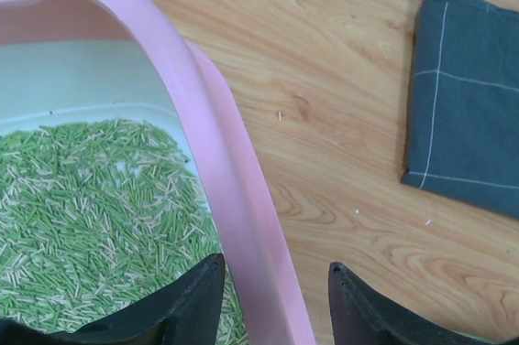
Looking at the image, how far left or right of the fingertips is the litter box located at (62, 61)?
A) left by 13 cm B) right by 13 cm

A

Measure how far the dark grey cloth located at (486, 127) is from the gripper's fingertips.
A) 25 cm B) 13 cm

A

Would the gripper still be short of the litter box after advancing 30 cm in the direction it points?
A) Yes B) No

B

